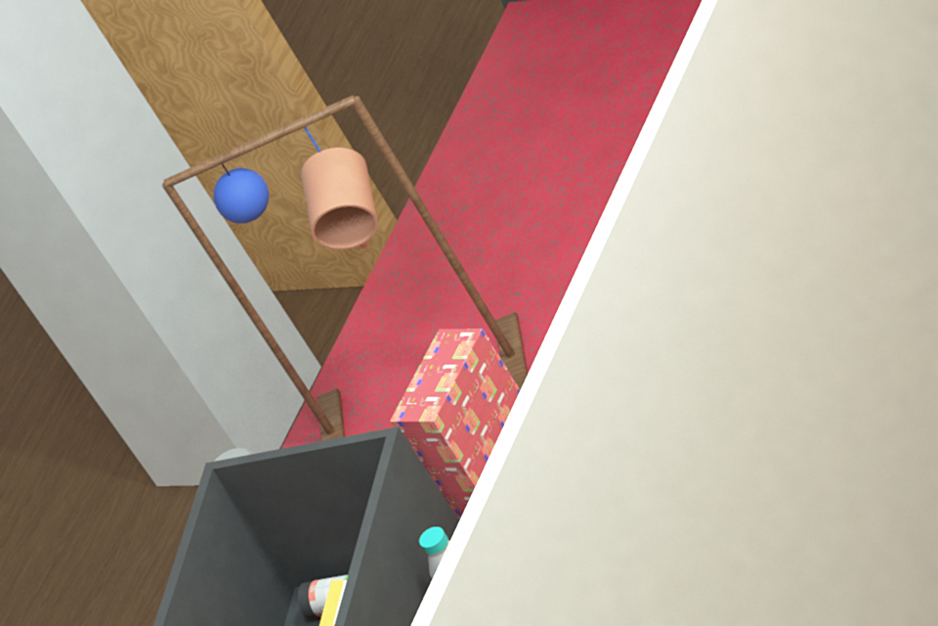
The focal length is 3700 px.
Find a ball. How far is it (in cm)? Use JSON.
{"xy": [240, 196], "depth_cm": 440.7}
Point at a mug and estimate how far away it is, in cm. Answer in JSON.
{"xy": [339, 199], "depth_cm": 435.8}
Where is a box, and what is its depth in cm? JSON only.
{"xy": [457, 411], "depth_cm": 433.4}
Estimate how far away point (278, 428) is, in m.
5.875
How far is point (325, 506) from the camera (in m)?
4.389
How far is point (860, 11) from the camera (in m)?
4.628
